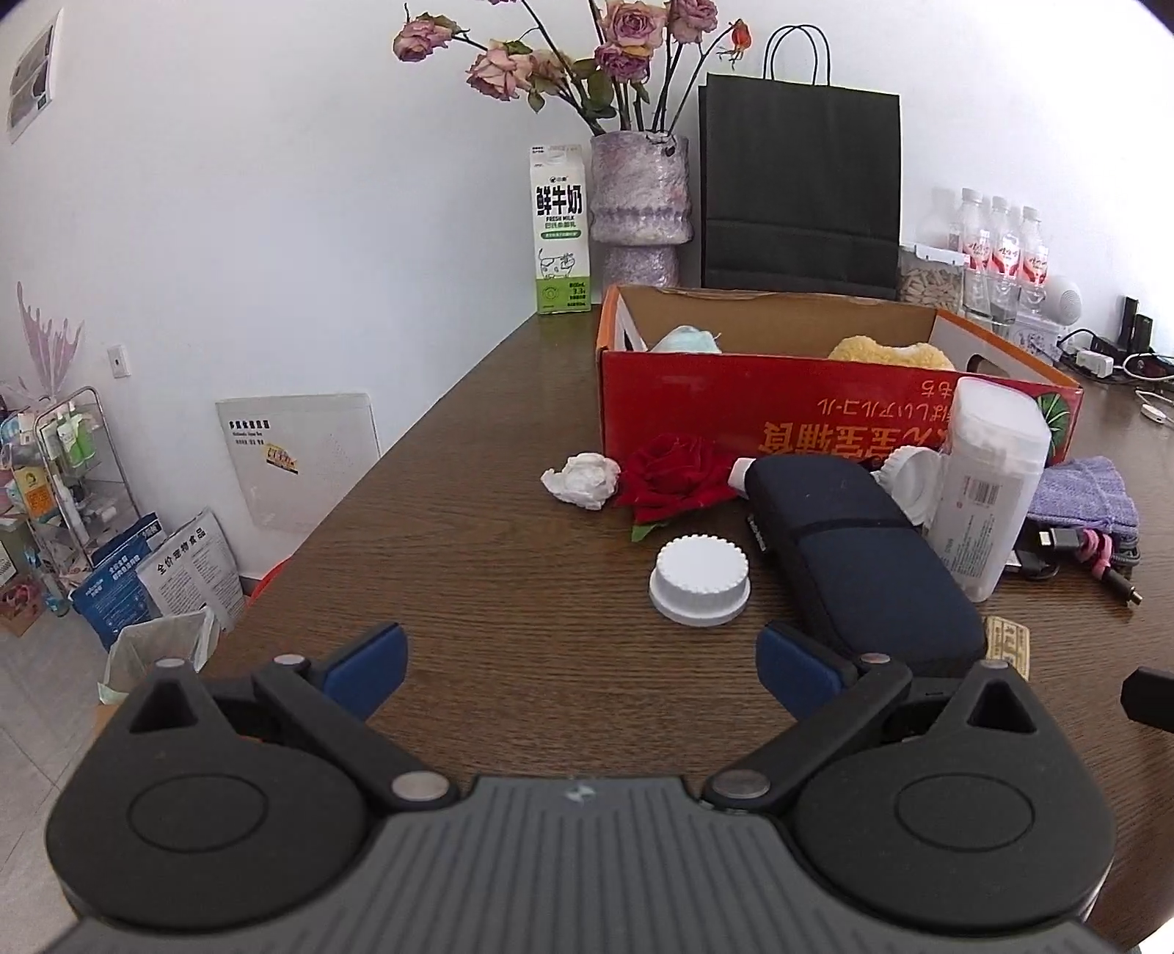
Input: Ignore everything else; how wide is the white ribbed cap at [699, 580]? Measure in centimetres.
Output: 3.9 cm
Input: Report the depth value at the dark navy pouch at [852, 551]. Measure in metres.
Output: 0.187 m
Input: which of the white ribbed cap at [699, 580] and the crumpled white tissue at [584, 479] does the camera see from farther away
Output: the crumpled white tissue
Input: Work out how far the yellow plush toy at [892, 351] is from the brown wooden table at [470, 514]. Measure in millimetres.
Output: 308 mm
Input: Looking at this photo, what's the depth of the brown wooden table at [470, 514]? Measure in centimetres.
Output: 28.0 cm
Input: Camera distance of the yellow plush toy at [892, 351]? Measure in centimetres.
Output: 34.1 cm
